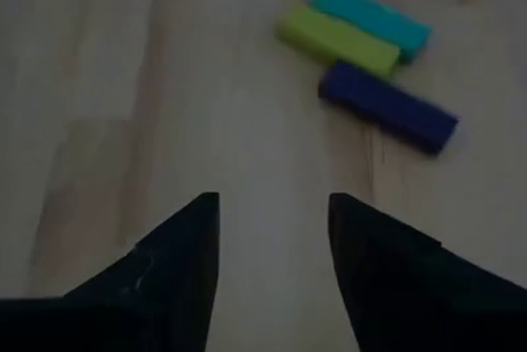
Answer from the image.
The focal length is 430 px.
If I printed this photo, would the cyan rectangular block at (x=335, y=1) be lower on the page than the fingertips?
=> No.
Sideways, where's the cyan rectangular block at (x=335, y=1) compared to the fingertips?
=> 2.1 in right.
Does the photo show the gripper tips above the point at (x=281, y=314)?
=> Yes.
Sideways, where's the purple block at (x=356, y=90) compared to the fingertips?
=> 2.3 in right.
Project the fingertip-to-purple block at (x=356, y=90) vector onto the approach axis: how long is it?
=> Still 5.7 in.
